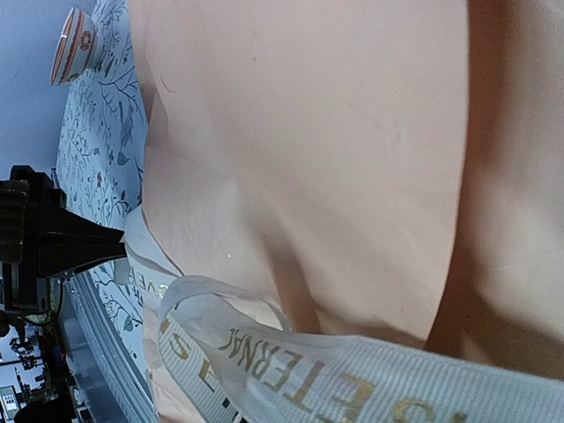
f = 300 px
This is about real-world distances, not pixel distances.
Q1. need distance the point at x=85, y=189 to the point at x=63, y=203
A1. 145mm.

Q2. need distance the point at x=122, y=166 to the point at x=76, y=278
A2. 282mm.

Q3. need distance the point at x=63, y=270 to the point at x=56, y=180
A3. 500mm.

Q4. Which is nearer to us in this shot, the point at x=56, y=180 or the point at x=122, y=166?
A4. The point at x=122, y=166.

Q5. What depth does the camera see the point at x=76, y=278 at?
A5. 391mm.

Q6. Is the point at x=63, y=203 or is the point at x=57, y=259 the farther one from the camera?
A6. The point at x=63, y=203.

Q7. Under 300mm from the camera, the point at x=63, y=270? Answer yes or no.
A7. Yes.

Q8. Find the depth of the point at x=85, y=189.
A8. 331mm.

